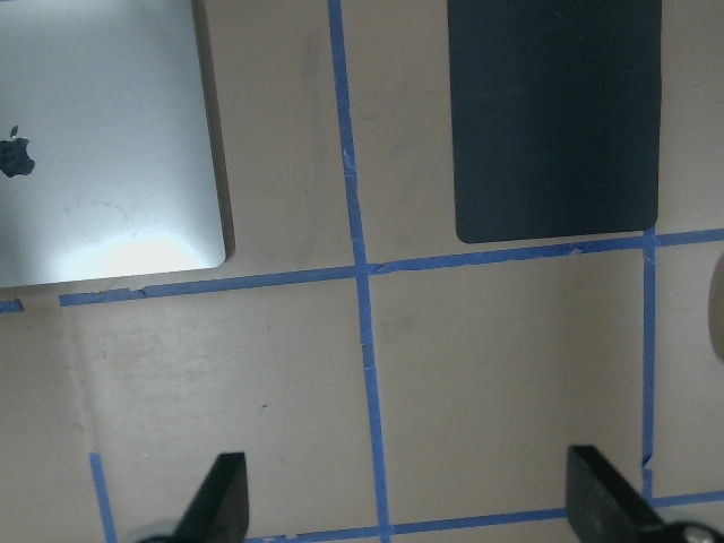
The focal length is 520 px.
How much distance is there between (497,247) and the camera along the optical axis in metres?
0.430

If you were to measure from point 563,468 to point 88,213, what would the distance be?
0.458 meters

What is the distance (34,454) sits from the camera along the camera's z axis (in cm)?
45.4

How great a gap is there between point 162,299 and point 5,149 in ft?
0.538

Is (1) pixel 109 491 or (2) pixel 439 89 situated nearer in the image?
(2) pixel 439 89

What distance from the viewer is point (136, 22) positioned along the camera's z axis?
1.277 ft

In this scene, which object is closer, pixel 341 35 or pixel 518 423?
pixel 341 35

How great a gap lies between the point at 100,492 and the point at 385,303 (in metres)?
0.305

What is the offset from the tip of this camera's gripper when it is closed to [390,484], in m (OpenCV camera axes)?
(0.009, 0.134, 0.308)

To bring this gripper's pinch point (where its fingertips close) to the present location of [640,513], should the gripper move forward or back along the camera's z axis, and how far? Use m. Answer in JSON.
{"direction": "back", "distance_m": 0.049}

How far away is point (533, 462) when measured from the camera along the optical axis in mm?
467

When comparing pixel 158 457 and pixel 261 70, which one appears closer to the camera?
pixel 261 70

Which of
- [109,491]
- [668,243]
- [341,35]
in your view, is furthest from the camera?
[109,491]

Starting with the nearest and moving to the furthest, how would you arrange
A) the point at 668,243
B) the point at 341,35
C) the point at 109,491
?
the point at 341,35 → the point at 668,243 → the point at 109,491

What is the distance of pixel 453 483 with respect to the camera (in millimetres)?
468

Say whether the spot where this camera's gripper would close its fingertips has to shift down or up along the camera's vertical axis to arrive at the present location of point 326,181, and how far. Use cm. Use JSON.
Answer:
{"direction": "up", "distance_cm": 12.9}

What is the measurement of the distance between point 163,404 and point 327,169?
245 millimetres

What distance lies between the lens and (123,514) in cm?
46.6

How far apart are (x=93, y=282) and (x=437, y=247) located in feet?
0.930

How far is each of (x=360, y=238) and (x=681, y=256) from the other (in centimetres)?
26.8

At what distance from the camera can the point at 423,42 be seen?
399mm

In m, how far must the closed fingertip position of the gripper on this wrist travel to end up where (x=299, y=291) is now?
0.285

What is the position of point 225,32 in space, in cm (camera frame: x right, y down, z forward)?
(-10.9, -17.9, 39.6)

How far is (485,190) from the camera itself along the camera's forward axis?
0.420 meters

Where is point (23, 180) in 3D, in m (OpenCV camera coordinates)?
(-0.270, -0.068, 0.406)

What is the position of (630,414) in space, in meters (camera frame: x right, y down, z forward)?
(0.231, 0.130, 0.461)

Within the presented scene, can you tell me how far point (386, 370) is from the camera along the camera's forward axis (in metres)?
0.448
